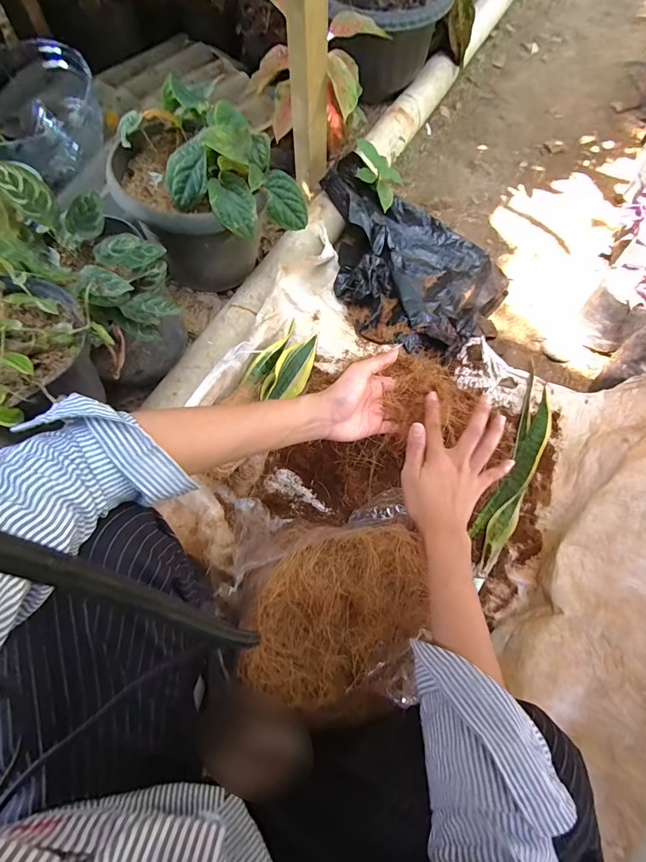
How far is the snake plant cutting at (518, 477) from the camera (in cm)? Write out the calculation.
Edge pixels: (547, 392), (473, 579)
Actual span: about 34.8 cm
Span in the image = sqrt((547 - 473)^2 + (579 - 392)^2) = 201 px
Focal length: about 390 px
Depth = focal length * actual span / span in the image = 390 * 34.8 / 201 = 67.5 cm
